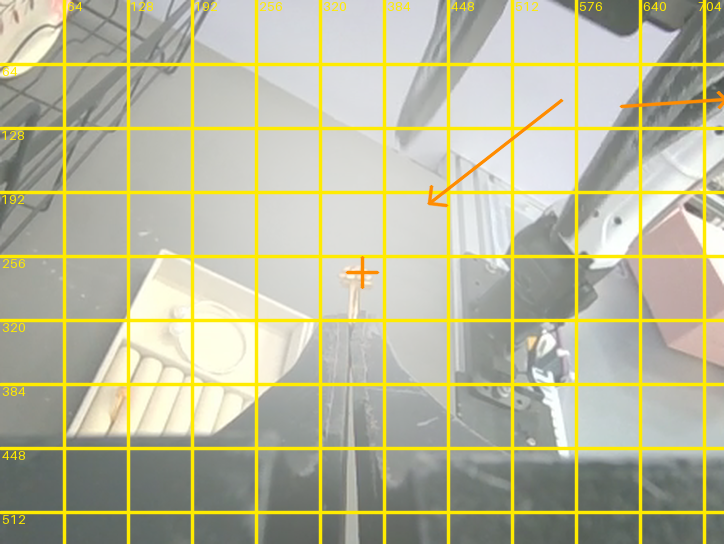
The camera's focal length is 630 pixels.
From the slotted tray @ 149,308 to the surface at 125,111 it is 19.1 centimeters.
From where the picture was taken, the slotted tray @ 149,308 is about 45.7 centimeters away.
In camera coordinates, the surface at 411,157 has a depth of 89.2 centimeters.
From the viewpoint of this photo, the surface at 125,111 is 53.5 centimeters away.
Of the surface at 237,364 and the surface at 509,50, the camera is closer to the surface at 237,364.
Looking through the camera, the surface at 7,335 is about 39.4 centimeters away.
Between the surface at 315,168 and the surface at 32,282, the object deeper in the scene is the surface at 315,168.
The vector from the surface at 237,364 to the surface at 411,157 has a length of 51.2 centimeters.
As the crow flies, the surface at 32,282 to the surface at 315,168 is 34.4 centimeters.
